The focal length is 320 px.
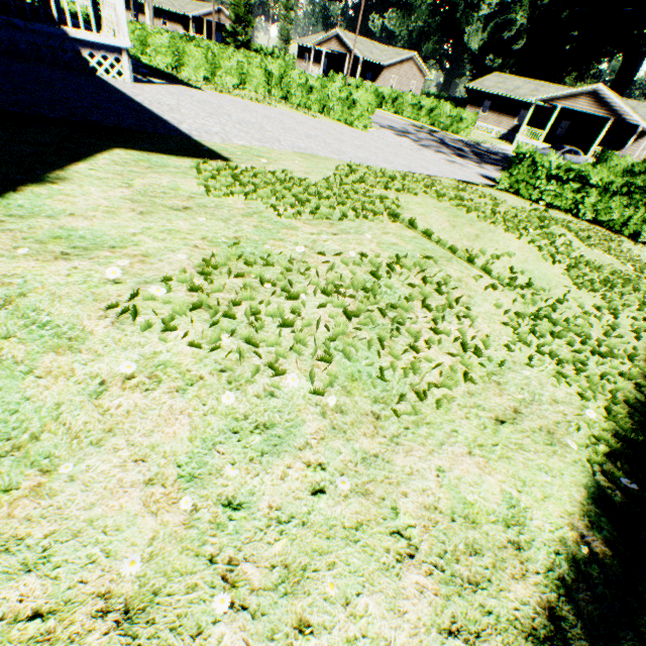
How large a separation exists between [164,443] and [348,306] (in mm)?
1609

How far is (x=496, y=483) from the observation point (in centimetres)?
205

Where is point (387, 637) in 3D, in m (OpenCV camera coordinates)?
(0.27, 1.31, 1.34)

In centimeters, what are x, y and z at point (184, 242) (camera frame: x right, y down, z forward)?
(-121, -70, 282)

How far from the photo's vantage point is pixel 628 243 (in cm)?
1249

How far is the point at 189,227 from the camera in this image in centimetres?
305

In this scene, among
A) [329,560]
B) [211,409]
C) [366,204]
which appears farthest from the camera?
[366,204]

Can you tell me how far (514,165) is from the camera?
14852 mm

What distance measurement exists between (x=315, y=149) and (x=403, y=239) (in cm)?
625

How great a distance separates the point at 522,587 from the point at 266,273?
2529 mm

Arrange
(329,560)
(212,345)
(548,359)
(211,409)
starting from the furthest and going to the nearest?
1. (548,359)
2. (212,345)
3. (211,409)
4. (329,560)

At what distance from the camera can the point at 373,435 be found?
2.12 m

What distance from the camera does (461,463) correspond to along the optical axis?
212 cm

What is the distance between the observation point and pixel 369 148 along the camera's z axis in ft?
43.0

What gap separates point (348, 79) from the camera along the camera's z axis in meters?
39.0

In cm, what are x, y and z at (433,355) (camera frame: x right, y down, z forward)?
(95, 28, 279)

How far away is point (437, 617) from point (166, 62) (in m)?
27.1

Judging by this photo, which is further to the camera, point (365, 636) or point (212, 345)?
point (212, 345)

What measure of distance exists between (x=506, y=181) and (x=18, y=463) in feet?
61.4

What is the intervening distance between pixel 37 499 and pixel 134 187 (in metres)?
3.10

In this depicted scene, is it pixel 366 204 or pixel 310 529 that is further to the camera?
pixel 366 204

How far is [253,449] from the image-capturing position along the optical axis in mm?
1779

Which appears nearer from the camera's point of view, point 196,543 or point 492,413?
point 196,543
